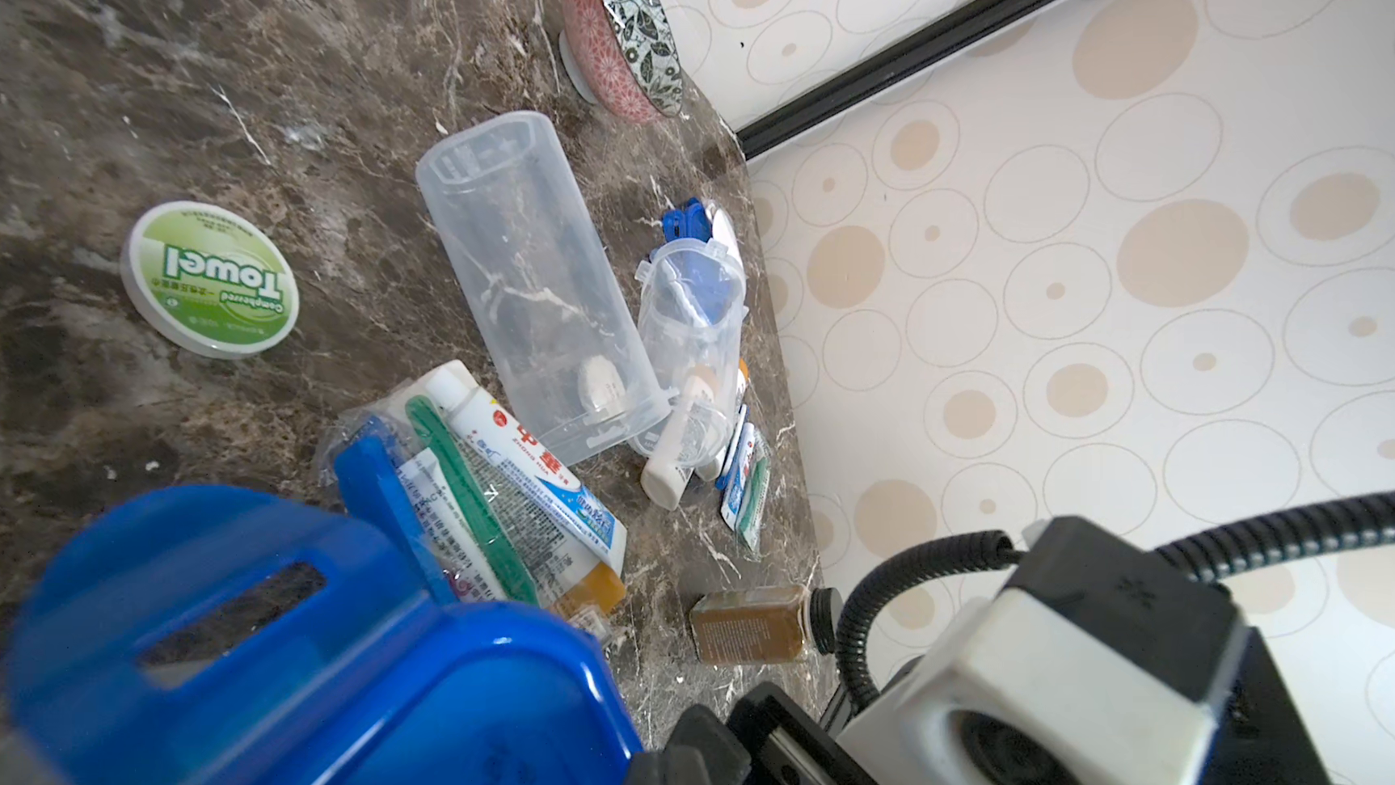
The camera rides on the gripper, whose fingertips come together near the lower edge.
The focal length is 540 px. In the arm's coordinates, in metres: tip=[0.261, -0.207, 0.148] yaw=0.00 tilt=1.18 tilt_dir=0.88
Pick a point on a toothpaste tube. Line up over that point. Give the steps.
Toothpaste tube: pixel (481, 420)
Spot straight below the gripper: (264, 729)
Offset right in the image ≈ 0.031 m
Offset up in the image ≈ 0.100 m
Image right, in the arm's axes = (cos(yaw), sin(yaw)) = (cos(0.00), sin(0.00)) = (1.000, 0.000)
Image up, in the arm's axes = (-sin(yaw), cos(yaw)) = (0.000, 1.000)
Move = offset right × image right + offset up × image up = 0.031 × (1.000, 0.000) + 0.100 × (0.000, 1.000) = (0.031, 0.100) m
Target = tip + move = (0.261, -0.207) + (0.031, 0.100) = (0.292, -0.107) m
Length of the move = √(0.031² + 0.100²) = 0.105 m
Lined up already (within 0.02 m)? 0.105 ≥ 0.02, so no
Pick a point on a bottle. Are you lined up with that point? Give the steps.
Bottle: pixel (756, 626)
Spot straight below the gripper: (264, 729)
Offset right in the image ≈ 0.281 m
Offset up in the image ≈ 0.043 m
Image right, in the arm's axes = (cos(yaw), sin(yaw)) = (cos(0.00), sin(0.00)) = (1.000, 0.000)
Image up, in the arm's axes = (-sin(yaw), cos(yaw)) = (0.000, 1.000)
Move = offset right × image right + offset up × image up = 0.281 × (1.000, 0.000) + 0.043 × (0.000, 1.000) = (0.281, 0.043) m
Target = tip + move = (0.261, -0.207) + (0.281, 0.043) = (0.542, -0.164) m
Length of the move = √(0.281² + 0.043²) = 0.284 m
Lined up (within 0.02 m)? 0.284 ≥ 0.02, so no
